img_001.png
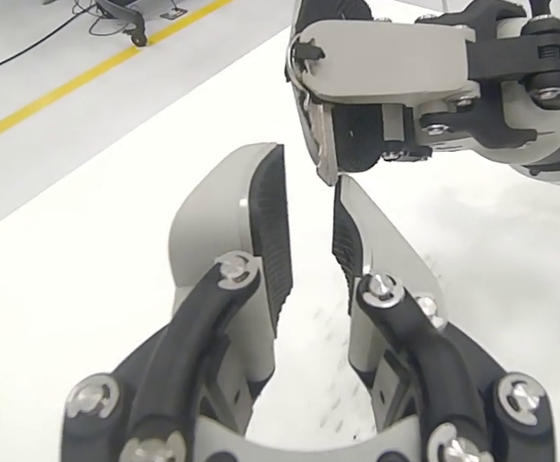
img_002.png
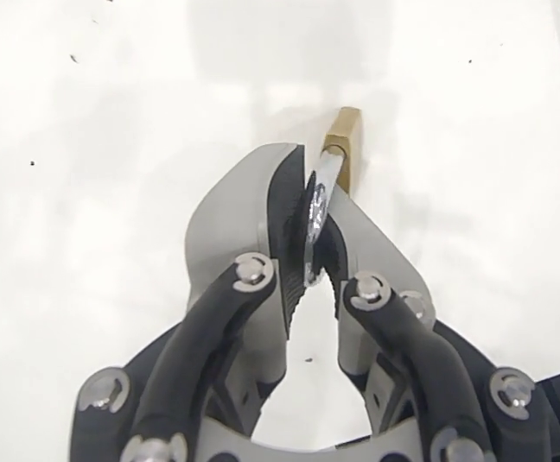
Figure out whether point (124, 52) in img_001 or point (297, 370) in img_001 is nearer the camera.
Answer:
point (297, 370) in img_001
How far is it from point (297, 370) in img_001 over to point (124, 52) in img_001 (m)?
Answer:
roughly 2.10 m
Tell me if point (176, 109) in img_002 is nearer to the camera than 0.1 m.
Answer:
no
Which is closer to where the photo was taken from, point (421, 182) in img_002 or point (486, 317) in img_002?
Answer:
point (421, 182) in img_002
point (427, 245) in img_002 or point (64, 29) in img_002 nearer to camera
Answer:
point (64, 29) in img_002
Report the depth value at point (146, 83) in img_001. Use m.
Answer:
roughly 1.81 m
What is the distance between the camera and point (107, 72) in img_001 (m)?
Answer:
roughly 1.89 m
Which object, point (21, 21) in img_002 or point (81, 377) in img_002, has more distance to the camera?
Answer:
point (81, 377) in img_002
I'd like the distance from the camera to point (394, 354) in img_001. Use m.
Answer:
roughly 0.09 m
